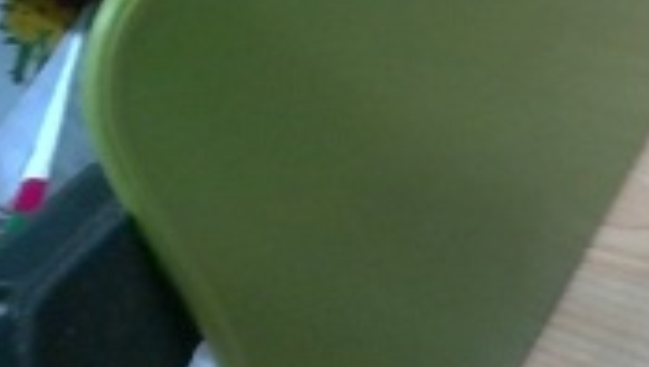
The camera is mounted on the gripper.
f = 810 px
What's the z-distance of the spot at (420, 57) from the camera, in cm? 10.6 cm.
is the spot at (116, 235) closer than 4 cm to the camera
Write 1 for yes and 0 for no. 0
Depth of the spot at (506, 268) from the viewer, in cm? 15.0 cm.
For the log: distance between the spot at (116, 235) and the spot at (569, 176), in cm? 11.3 cm.
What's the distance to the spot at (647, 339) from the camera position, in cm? 16.9 cm.
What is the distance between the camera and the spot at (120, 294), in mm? 73 mm.
